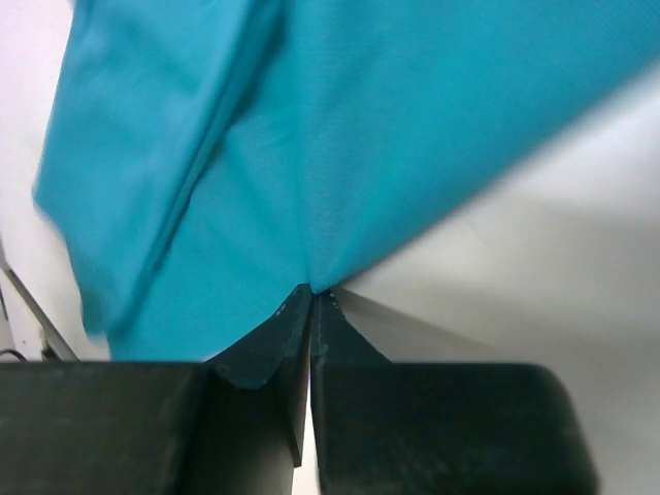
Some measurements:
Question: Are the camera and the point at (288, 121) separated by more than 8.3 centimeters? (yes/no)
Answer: Yes

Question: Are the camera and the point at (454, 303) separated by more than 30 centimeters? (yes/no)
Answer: No

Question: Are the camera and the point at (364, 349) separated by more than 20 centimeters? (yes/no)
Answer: No

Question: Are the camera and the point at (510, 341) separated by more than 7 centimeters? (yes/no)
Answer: Yes

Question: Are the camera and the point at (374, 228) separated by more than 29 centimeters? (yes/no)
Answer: No

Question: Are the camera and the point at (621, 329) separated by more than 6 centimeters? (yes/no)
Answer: Yes

